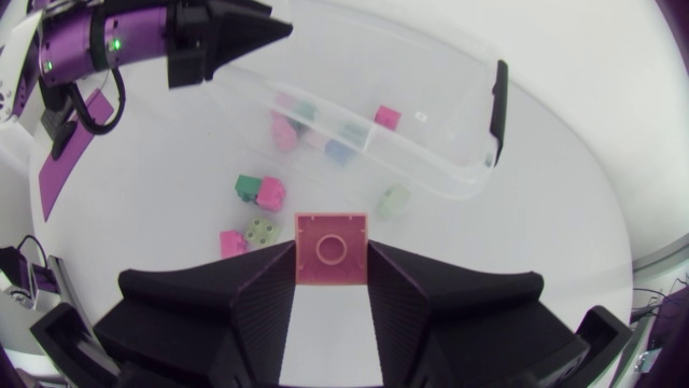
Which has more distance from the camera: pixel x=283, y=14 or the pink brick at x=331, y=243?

Pixel x=283, y=14.

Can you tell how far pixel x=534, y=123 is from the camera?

37.0 cm.

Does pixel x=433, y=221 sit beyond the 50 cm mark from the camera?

No.

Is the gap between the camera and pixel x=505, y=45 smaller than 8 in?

No.

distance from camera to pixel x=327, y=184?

30.5 cm.

